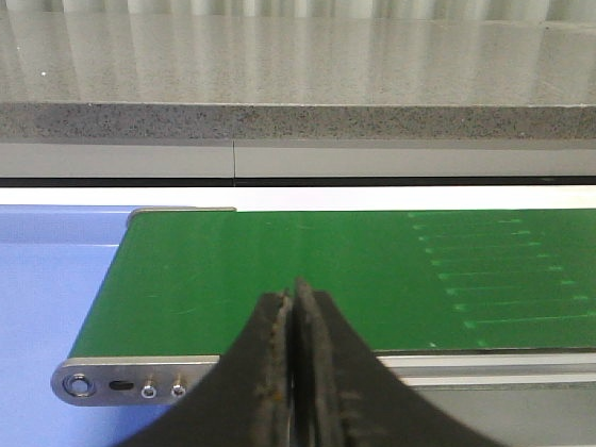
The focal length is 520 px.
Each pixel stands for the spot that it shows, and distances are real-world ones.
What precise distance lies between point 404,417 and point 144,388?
0.219 meters

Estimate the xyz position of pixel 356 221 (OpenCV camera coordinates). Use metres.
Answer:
(0.043, -0.001, 0.385)

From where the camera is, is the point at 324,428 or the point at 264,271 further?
the point at 264,271

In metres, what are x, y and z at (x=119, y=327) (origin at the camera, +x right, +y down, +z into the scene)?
(-0.095, 0.055, 0.280)

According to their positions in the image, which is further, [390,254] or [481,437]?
[390,254]

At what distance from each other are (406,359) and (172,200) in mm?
348

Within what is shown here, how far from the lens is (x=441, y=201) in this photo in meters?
0.545

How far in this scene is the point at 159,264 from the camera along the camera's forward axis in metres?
0.331

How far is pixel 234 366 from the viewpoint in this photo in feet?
0.277

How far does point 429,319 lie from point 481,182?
1.198 ft

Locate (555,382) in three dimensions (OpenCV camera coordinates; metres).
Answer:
(0.136, 0.084, 0.284)

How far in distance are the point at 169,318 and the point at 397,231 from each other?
0.172 m

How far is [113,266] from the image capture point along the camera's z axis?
0.328 meters

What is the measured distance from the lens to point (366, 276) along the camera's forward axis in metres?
0.326

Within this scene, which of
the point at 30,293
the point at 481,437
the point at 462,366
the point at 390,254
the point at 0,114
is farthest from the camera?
the point at 0,114

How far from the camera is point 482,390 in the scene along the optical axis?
0.284 m

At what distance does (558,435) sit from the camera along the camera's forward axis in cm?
31.3

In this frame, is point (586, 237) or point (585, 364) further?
point (586, 237)

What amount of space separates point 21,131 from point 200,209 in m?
0.278

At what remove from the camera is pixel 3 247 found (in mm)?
464

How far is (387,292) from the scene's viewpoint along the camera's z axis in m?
0.311

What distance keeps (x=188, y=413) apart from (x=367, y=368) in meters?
0.029

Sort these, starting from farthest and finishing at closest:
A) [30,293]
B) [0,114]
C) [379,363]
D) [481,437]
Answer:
[0,114] > [30,293] > [379,363] > [481,437]
